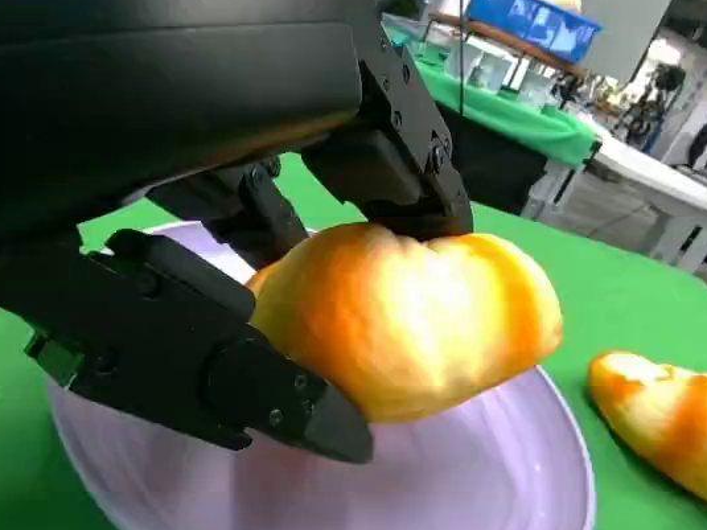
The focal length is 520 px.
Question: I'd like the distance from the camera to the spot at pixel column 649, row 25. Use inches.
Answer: 42.7

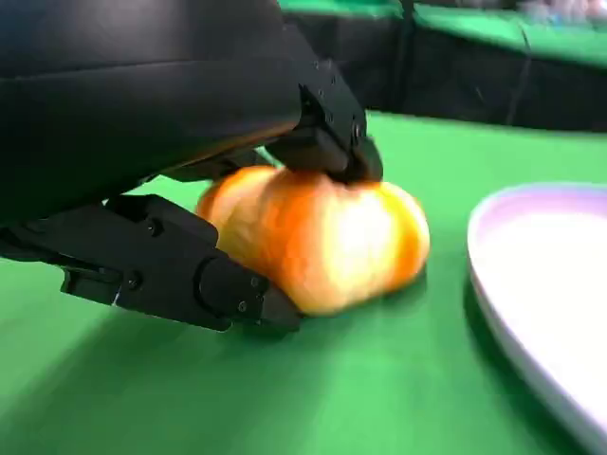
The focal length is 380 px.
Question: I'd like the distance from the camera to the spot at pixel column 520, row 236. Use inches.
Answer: 7.9

